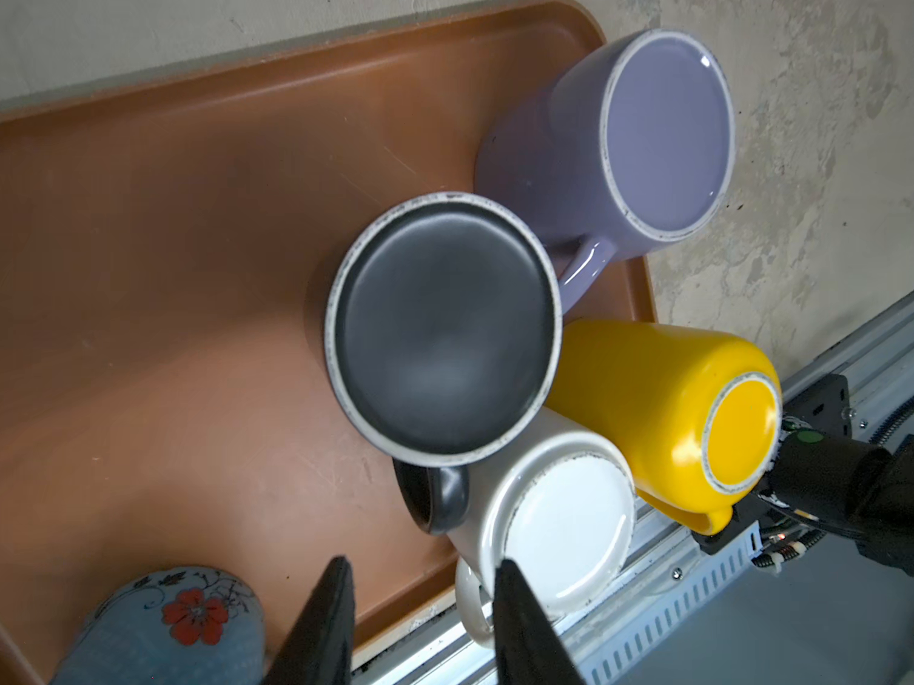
Which side of the purple mug at (x=665, y=132), right or left in the camera view, faces away from the blue floral mug at (x=161, y=643)?
(A) left
(B) right
(B) right
If I'm looking into the lens and want the black mug at (x=445, y=328) moved next to the blue floral mug at (x=161, y=643), do I move it to my right or left?
(A) left
(B) right
(B) right
When the black mug at (x=445, y=328) is pulled away from the yellow mug at (x=665, y=404), which side of the black mug at (x=445, y=328) goes last, left or right?
(A) left
(B) right
(B) right
Would an arrow drawn from the gripper pointing toward the white mug at (x=571, y=529) aim to the left or right?
(A) left
(B) right
(B) right
